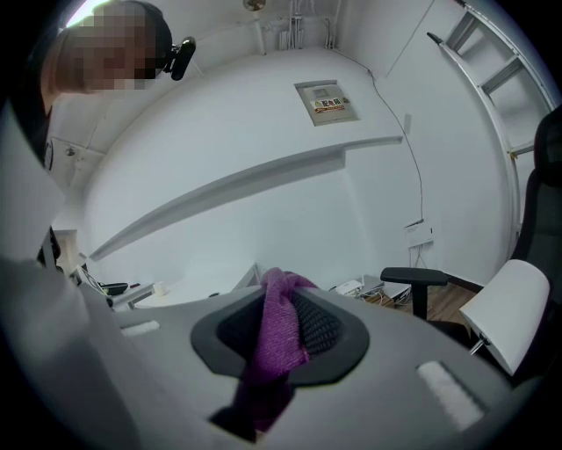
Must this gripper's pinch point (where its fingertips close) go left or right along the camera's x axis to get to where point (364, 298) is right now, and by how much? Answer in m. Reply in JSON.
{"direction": "right", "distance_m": 0.554}

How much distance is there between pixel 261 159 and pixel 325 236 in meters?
0.757

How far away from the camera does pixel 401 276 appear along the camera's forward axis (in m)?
0.347

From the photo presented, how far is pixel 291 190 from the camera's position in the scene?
1027 mm

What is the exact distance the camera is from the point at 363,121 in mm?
841

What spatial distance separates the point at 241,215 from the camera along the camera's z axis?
104.9 cm

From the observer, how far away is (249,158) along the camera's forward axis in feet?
2.929

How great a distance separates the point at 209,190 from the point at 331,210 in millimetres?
1029

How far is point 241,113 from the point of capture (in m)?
0.902

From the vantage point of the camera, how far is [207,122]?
3.027 feet

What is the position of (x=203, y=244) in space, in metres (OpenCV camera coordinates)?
(-0.719, 0.202, 1.074)

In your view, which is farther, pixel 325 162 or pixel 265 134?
pixel 325 162

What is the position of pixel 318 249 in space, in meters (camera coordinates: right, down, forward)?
(0.274, 0.214, 1.021)

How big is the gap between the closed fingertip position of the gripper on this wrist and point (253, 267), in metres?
0.942

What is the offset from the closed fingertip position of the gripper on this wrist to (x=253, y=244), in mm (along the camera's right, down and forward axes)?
(-237, 129, 939)

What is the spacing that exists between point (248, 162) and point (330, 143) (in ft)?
2.000

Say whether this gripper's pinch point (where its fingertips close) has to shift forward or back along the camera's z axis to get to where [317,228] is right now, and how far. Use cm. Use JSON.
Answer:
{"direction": "forward", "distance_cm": 91.4}

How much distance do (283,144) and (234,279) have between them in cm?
97.2

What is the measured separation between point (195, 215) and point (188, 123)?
912 millimetres

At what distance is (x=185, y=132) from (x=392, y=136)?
6.079 ft

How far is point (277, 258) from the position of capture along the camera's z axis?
1.036 meters

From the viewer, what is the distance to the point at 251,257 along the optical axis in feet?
3.434

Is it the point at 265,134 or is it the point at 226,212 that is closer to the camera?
the point at 265,134

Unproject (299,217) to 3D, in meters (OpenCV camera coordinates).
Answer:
(0.119, -0.037, 1.026)
